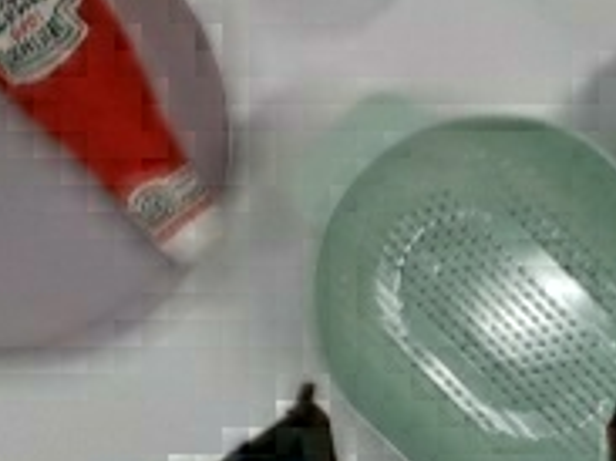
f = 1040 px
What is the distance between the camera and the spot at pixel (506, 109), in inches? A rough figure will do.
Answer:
22 inches
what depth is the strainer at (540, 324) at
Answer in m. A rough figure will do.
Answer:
0.53 metres
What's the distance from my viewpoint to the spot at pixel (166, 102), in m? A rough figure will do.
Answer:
0.52 metres
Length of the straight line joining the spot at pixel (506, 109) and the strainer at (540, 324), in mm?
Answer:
114 millimetres
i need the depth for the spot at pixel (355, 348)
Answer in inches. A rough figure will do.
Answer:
21 inches
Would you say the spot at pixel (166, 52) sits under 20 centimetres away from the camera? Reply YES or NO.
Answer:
NO
